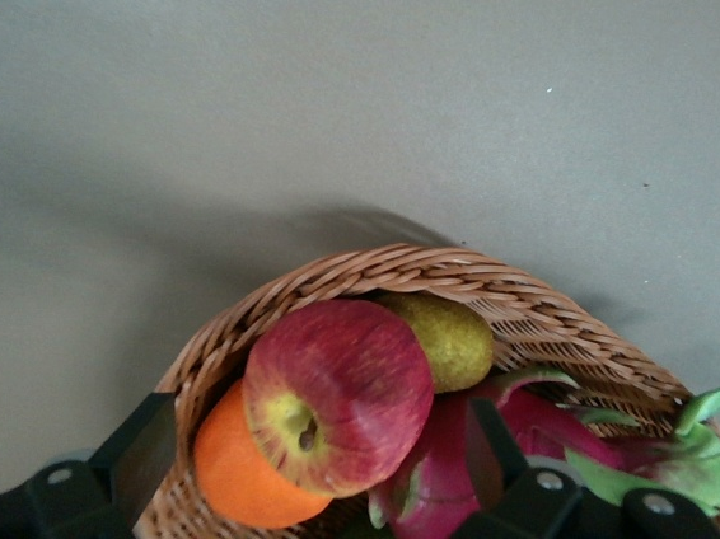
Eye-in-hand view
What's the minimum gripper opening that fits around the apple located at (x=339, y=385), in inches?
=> 2.9
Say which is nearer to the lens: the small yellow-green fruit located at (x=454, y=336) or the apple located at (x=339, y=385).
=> apple
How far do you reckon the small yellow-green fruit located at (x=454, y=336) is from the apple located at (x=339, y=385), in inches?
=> 3.0
